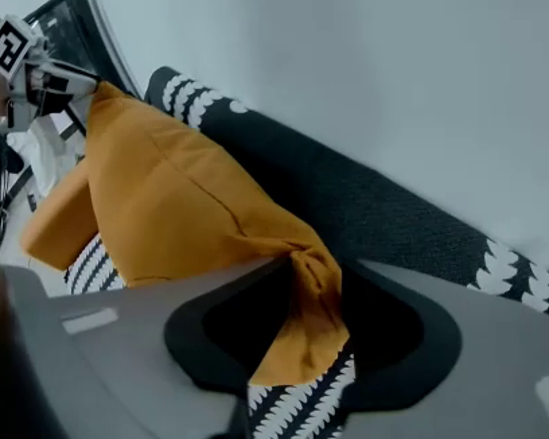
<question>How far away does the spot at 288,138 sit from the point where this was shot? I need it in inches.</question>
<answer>9.7</answer>
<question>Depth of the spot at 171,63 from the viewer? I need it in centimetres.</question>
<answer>36.4</answer>
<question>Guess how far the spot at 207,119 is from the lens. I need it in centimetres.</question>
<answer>31.0</answer>
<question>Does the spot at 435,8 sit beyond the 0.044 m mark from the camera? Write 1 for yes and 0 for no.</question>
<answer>1</answer>
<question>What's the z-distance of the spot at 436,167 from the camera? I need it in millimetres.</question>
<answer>148</answer>
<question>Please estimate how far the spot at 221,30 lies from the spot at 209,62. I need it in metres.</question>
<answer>0.082</answer>
